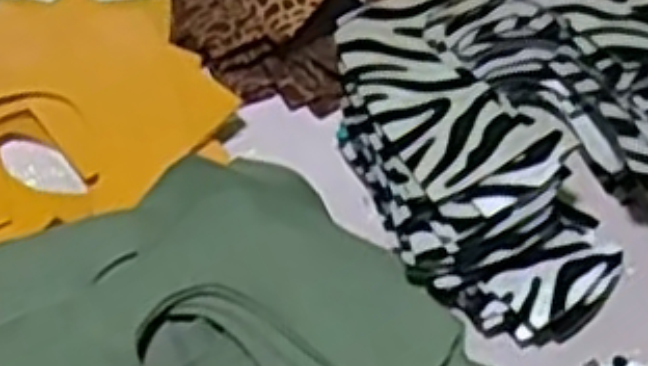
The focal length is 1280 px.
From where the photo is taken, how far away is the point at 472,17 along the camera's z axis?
622 mm

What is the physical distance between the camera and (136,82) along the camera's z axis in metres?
0.64

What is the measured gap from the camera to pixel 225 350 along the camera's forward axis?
20.66 inches

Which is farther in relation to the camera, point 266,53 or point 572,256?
point 266,53

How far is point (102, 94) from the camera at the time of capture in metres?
0.64

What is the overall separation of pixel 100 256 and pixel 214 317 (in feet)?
0.18

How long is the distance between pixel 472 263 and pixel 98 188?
0.607ft

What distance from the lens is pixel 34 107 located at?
0.64m

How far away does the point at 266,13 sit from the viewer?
2.119 ft

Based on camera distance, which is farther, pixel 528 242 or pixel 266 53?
pixel 266 53

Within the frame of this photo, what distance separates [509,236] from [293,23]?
0.17m

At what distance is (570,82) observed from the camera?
607mm

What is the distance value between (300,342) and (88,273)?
0.09 meters

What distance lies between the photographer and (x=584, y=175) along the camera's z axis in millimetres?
609

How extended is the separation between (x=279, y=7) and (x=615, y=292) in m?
0.22

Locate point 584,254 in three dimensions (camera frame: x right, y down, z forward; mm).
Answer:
(115, 31, 568)

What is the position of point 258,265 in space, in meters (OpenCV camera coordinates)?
(-0.028, 0.035, 0.550)

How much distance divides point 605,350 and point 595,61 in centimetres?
13.2

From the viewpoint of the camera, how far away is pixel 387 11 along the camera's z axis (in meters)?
0.62

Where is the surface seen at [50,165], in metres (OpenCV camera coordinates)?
(-0.133, -0.009, 0.625)
